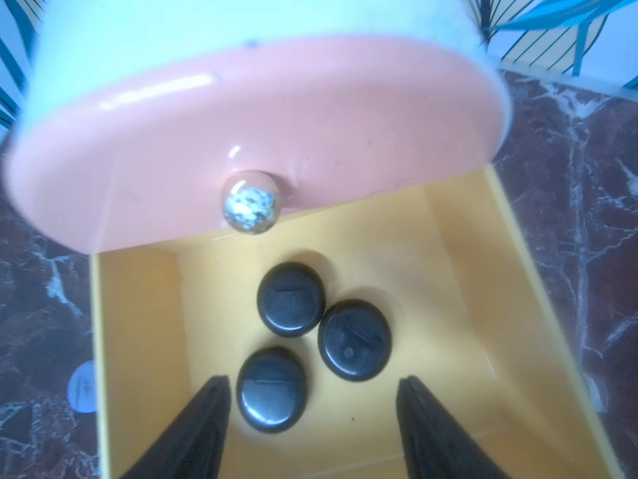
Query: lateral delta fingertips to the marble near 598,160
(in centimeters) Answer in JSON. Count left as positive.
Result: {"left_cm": -31.3}
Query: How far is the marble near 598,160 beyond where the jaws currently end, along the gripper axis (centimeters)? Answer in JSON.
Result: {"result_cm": 23.8}
